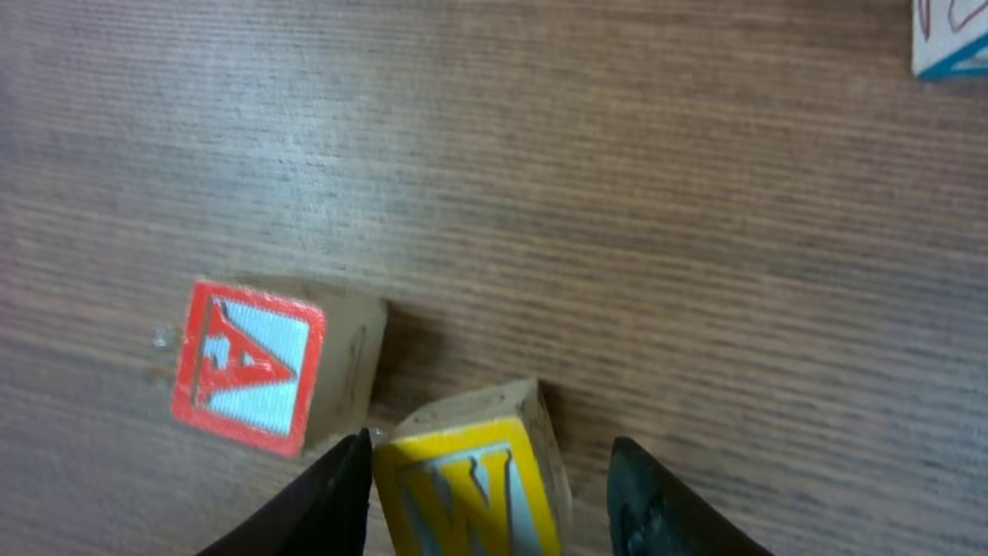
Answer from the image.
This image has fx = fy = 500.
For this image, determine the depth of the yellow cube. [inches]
approx. 3.4 in
